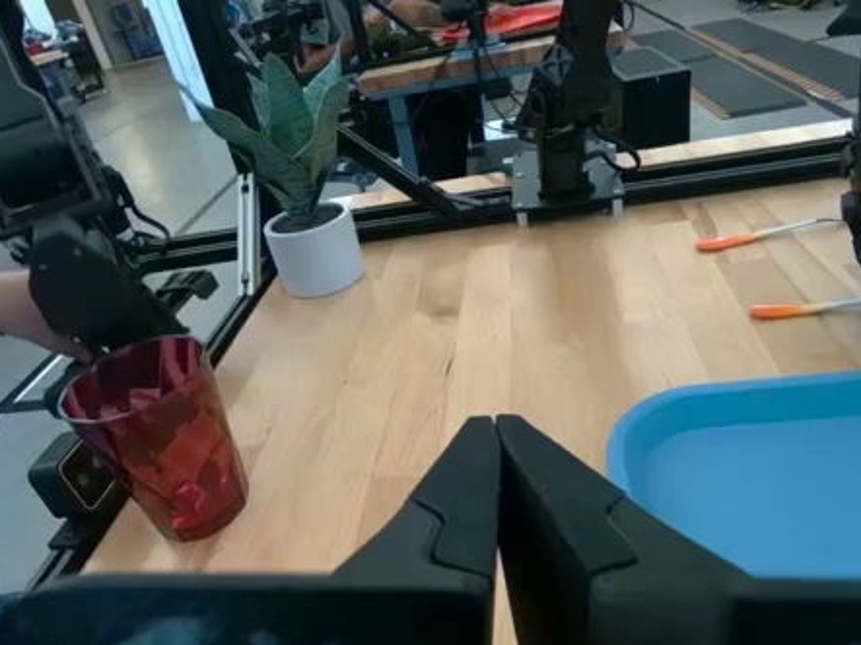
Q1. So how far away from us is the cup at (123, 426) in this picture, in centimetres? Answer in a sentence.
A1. The estimated depth of the cup at (123, 426) from the camera is 35.0 cm.

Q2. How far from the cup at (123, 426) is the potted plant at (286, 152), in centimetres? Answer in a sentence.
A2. Between the potted plant at (286, 152) and the cup at (123, 426), the distance is 38.1 cm.

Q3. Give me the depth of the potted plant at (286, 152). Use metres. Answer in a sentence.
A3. In camera coordinates, the potted plant at (286, 152) has a depth of 0.642 m.

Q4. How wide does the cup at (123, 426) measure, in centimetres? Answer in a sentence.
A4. A grasp on the cup at (123, 426) requires a jaw opening of about 7.7 cm.

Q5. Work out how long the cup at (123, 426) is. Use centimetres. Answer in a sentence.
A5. The actual length of the cup at (123, 426) is close to 12.9 cm.

